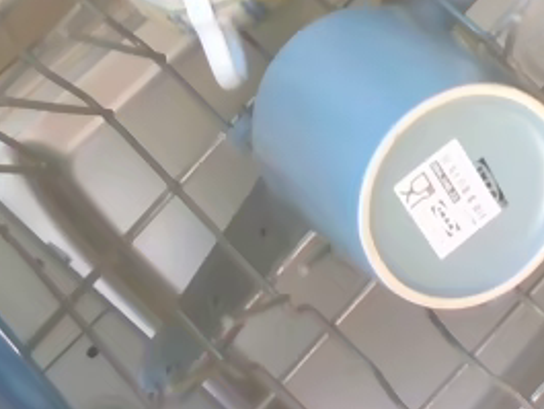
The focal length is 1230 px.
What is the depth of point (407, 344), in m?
0.757
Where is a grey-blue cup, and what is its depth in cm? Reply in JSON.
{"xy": [395, 134], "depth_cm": 36.4}
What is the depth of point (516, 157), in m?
0.388
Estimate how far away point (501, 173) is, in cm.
38.9
